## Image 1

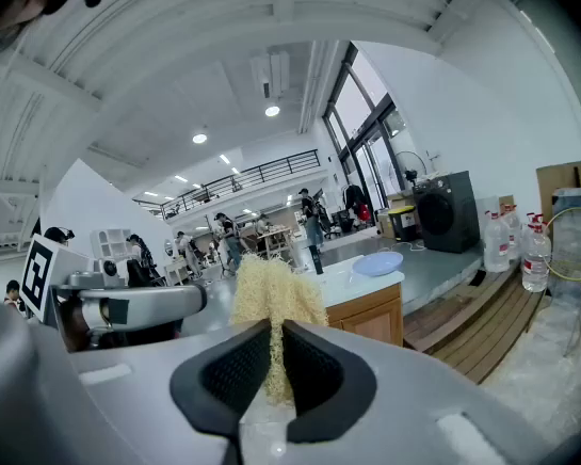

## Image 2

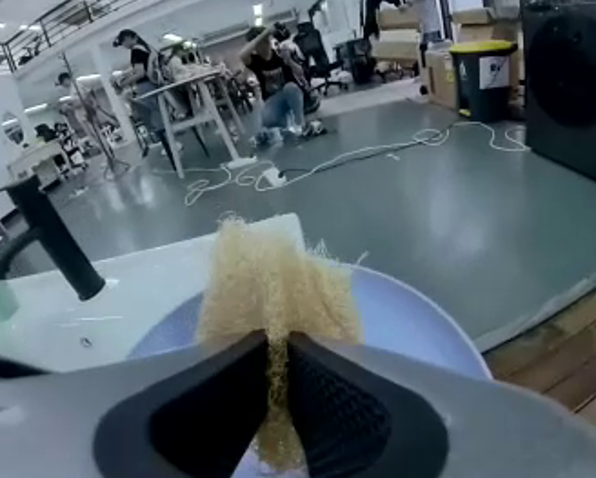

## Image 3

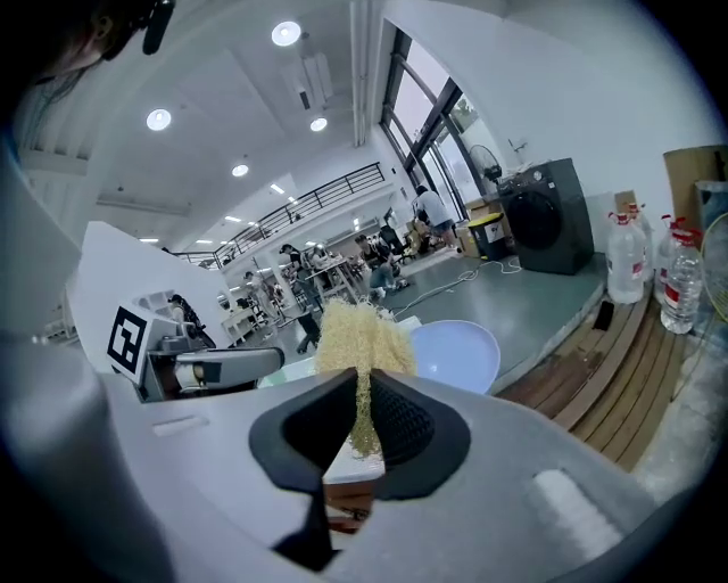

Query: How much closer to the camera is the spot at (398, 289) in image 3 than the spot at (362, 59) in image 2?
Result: 1.34 metres.
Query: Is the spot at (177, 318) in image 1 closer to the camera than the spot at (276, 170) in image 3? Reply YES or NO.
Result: YES.
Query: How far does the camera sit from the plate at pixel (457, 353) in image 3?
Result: 0.29 metres.
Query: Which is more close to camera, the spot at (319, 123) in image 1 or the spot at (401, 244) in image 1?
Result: The spot at (401, 244) in image 1.
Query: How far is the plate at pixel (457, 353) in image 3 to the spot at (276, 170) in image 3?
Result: 7.10 metres.
